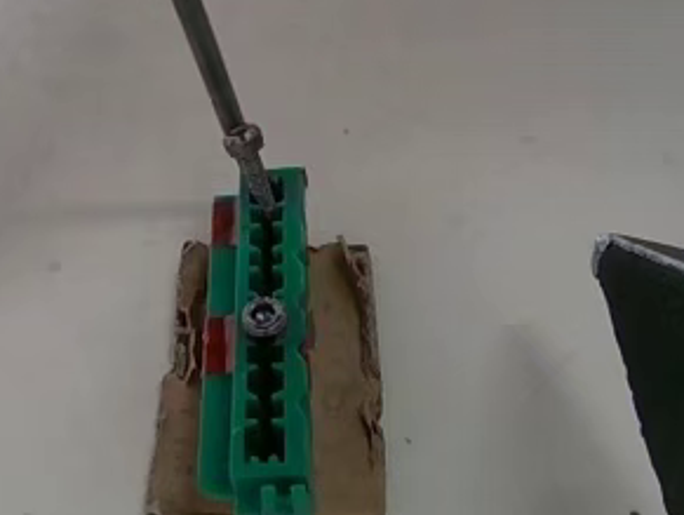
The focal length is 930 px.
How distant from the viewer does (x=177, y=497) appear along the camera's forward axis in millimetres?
113

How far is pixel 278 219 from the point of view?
0.406 feet

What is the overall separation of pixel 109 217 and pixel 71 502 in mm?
46

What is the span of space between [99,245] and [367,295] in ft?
0.138

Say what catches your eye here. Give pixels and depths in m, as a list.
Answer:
- screw (250, 144): 0.119 m

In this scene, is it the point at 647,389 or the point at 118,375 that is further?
the point at 118,375

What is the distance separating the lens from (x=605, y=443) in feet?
0.392

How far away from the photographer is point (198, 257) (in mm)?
134

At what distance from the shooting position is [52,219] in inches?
5.56

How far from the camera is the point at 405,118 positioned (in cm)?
15.3

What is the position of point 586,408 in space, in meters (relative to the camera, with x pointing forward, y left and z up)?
(0.122, -0.030, -0.019)

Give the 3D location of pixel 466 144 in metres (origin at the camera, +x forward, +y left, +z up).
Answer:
(0.149, -0.019, 0.018)

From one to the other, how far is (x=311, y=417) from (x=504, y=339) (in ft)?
0.097

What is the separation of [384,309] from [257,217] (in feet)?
0.073

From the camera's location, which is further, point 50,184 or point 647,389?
point 50,184

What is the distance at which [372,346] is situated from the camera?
0.400ft

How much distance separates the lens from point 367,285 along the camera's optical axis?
5.01 inches

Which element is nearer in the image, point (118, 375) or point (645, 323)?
point (645, 323)
